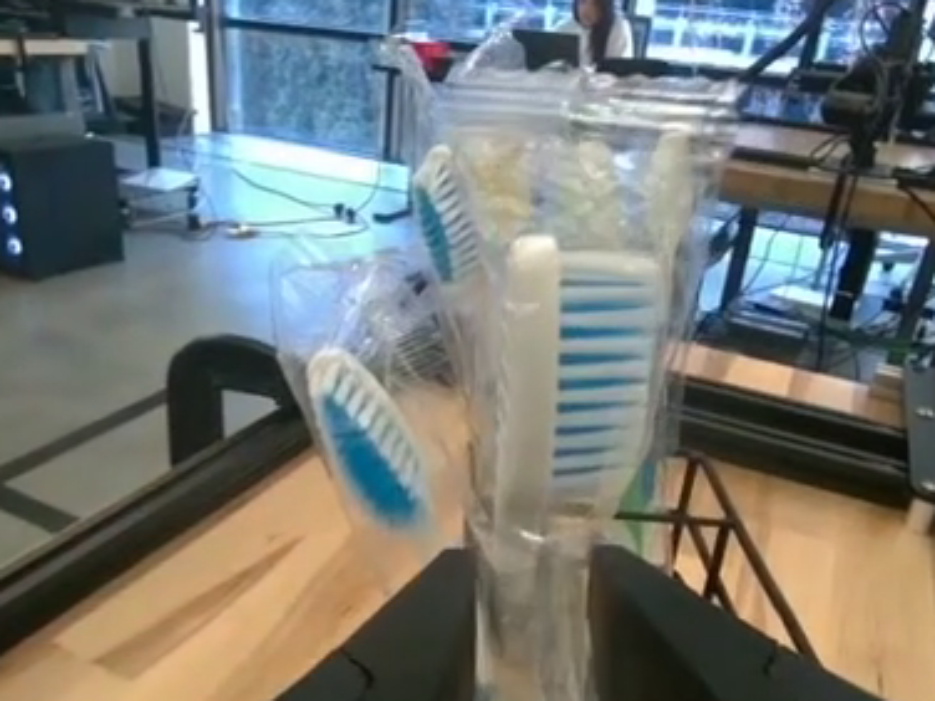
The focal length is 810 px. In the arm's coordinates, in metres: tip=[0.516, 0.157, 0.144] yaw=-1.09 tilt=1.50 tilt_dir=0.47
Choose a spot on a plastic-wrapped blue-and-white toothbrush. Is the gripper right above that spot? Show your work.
Plastic-wrapped blue-and-white toothbrush: at (565, 391)
Going straight down, the gripper lands at: (539, 578)
Gap right in the picture ≈ 0.000 m
Gap up in the picture ≈ 0.000 m
Picture right, in the arm's axes = (cos(yaw), sin(yaw)) = (cos(-1.09), sin(-1.09)) = (0.462, -0.887)
Picture up, in the arm's axes = (-sin(yaw), cos(yaw)) = (0.887, 0.462)
Move = gap right × picture right + gap up × picture up = 0.000 × (0.462, -0.887) + 0.000 × (0.887, 0.462) = (0.000, 0.000) m
New position = tip + move = (0.516, 0.157) + (0.000, 0.000) = (0.516, 0.157) m
Length of the move = √(0.000² + 0.000²) = 0.000 m
Lined up (within 0.02 m)? 0.000 < 0.02, so yes
